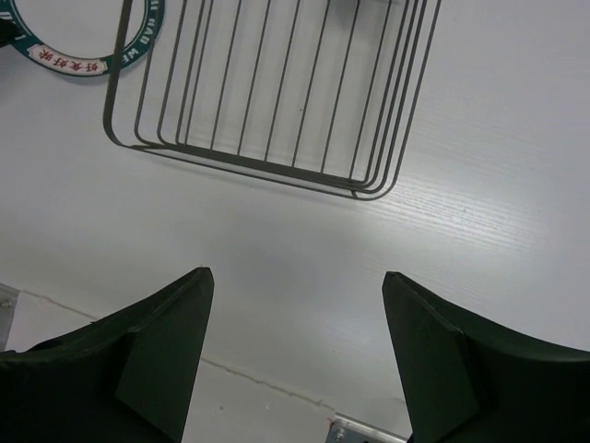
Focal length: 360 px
camera to the rimmed plate seen at (83, 54) distance pls
In centimeters, please. Return JSON.
Answer:
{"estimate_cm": 42}
Is it point (170, 204) or point (513, 119) that's closer to the camera? Return JSON.
Answer:
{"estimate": "point (513, 119)"}
Please determine whether point (49, 346) is closer to the camera than point (366, 130). Return JSON.
Answer:
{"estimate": true}
What's the as-the-crow-flies distance from point (542, 228) to the rimmed plate seen at (83, 54)? In centimeters, please. Return JSON.
Answer:
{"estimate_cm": 54}
What's the depth of point (526, 300) in this frame? In centimeters, please. Return JSON.
Answer:
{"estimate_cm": 37}
What's the 3D distance point (526, 300) to point (49, 346)? In centimeters, please. Return JSON.
Answer:
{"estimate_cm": 41}
Tell me the distance from the viewpoint to point (542, 228). In centimeters, please. Return JSON.
Answer:
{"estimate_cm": 36}
Using depth, how far is point (366, 130) from point (372, 301)? In centimeters, please. Return JSON.
Answer:
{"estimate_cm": 18}
